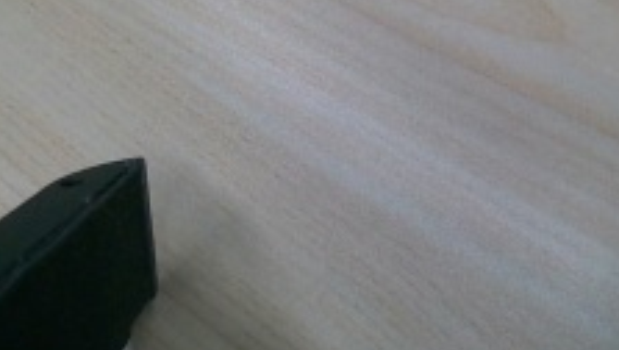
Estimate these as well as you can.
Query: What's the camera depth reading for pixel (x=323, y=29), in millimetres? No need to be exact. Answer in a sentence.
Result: The distance between the lens and pixel (x=323, y=29) is 119mm.
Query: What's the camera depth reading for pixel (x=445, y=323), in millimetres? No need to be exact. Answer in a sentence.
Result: The distance between the lens and pixel (x=445, y=323) is 94mm.
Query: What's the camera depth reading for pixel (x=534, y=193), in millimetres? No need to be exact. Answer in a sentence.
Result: The distance between the lens and pixel (x=534, y=193) is 101mm.
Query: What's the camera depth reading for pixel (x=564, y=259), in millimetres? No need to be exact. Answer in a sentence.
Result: The distance between the lens and pixel (x=564, y=259) is 96mm.
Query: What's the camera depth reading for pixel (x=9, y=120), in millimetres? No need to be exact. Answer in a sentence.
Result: The distance between the lens and pixel (x=9, y=120) is 119mm.
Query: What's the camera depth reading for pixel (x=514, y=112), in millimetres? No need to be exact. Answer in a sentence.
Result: The distance between the lens and pixel (x=514, y=112) is 107mm.
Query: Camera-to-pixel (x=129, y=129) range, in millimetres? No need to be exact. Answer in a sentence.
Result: In this image, the depth of pixel (x=129, y=129) is roughly 115mm.
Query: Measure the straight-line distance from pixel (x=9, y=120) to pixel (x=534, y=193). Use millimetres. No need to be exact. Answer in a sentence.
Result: Pixel (x=9, y=120) and pixel (x=534, y=193) sit about 97mm from each other.
